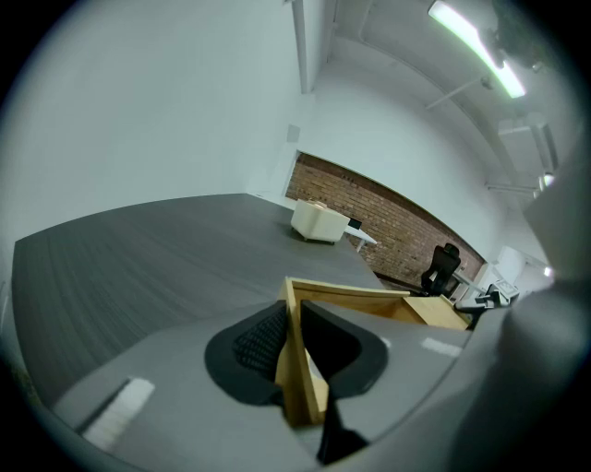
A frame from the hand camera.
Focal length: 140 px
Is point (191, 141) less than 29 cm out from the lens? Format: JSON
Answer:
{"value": false}
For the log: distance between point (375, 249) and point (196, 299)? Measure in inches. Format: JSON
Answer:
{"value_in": 92.0}
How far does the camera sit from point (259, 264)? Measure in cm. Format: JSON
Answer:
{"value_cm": 28.0}
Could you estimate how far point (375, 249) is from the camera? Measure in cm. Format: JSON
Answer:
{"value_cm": 199.1}
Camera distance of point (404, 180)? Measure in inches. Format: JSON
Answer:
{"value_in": 60.9}
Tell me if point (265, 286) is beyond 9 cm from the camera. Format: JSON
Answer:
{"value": true}
